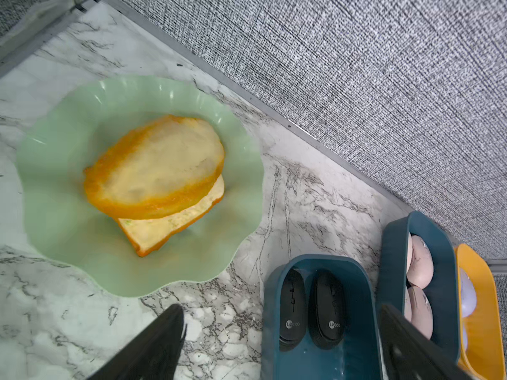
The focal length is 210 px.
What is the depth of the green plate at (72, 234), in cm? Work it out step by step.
Real size ~ 21.2 cm
Edges: (127, 76), (156, 289)
Apparent size = sqrt((156 - 127)**2 + (289 - 76)**2) = 215 px
Distance = focal length * real size / apparent size = 210 * 21.2 / 215 = 20.7 cm
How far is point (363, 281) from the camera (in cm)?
30.9
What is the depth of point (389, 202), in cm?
49.2
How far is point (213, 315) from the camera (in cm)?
26.3
